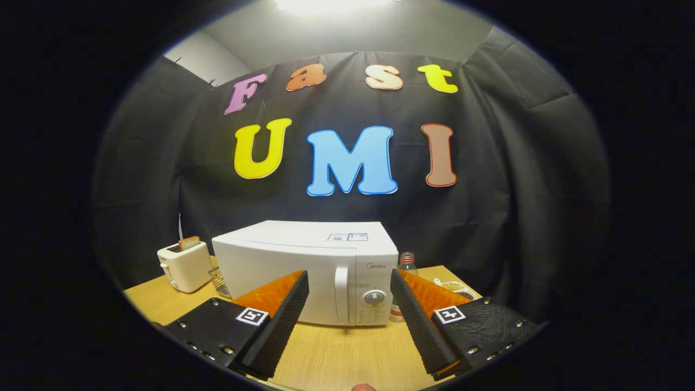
depth at the shut microwave located at (x=318, y=291): 28 cm
sensor-to-surface at (x=240, y=231) distance: 38 cm
the surface at (x=257, y=187) camera distance: 69 cm
the surface at (x=415, y=189) z distance from camera: 64 cm
